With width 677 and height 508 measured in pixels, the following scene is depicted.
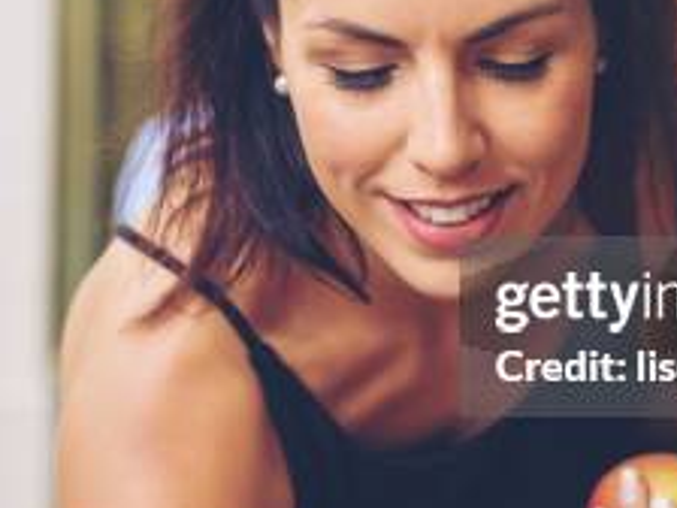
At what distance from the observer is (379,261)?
1.28 metres

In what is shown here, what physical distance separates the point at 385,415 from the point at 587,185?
7.7 inches

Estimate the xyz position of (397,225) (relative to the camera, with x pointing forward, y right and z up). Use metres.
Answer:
(1.25, 0.04, 0.02)

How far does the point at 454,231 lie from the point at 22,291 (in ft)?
1.30

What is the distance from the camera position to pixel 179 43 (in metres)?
1.31

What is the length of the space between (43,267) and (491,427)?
38cm

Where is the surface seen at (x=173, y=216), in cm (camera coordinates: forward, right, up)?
(129, -10, 2)

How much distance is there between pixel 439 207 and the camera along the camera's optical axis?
4.03 feet

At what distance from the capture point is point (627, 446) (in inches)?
53.0

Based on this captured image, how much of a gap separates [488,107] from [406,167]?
0.06 metres

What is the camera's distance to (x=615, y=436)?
4.40ft

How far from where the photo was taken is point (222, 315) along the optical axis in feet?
4.08

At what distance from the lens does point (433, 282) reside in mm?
1274

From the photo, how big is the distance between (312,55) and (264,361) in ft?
0.62

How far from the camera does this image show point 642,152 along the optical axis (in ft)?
4.25

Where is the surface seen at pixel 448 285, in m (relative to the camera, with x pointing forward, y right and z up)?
(1.28, 0.07, -0.02)

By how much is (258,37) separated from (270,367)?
0.21 meters

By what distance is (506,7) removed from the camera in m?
1.19
